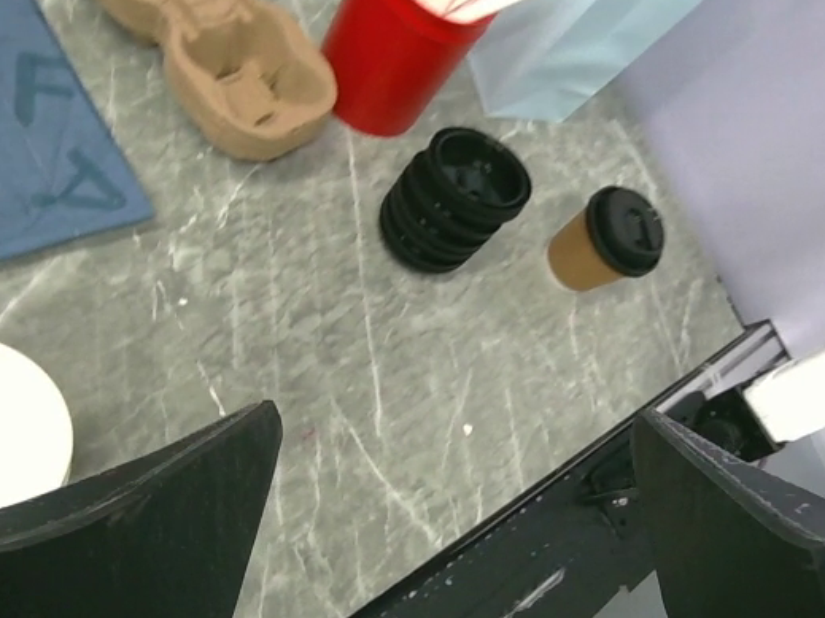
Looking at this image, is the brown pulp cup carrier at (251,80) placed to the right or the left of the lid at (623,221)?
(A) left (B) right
(A)
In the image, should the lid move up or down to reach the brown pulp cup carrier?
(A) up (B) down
(A)
